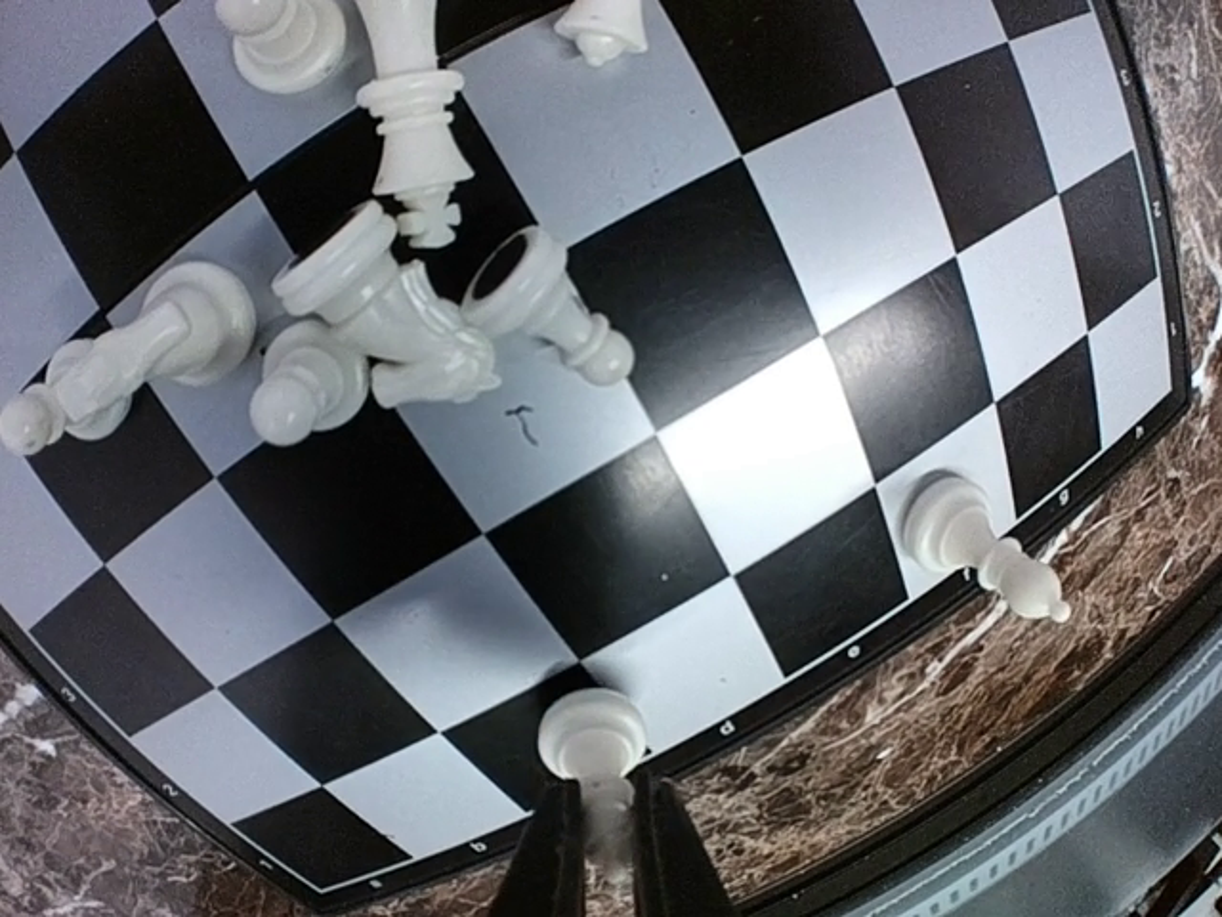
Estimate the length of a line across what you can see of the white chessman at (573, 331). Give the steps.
Actual size: about 2.5 cm
Edges: (487, 260), (625, 375)
Apparent size = sqrt((625 - 487)^2 + (375 - 260)^2) = 180 px
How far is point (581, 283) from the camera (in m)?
0.092
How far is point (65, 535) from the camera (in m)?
0.090
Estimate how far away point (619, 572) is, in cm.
11.0
